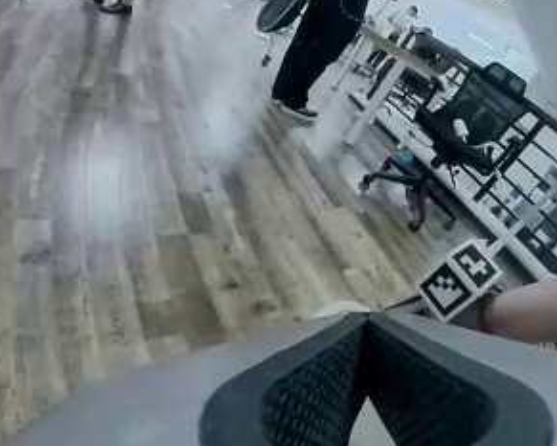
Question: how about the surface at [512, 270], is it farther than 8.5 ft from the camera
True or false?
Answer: False

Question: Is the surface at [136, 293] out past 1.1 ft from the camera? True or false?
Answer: True

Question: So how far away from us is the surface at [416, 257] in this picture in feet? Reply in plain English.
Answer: The depth is 4.4 ft.

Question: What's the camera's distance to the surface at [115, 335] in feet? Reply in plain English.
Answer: Somewhere near 2.2 ft.

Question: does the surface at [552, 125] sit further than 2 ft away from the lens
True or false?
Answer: True

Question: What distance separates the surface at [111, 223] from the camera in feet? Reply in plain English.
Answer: Roughly 2.8 ft.

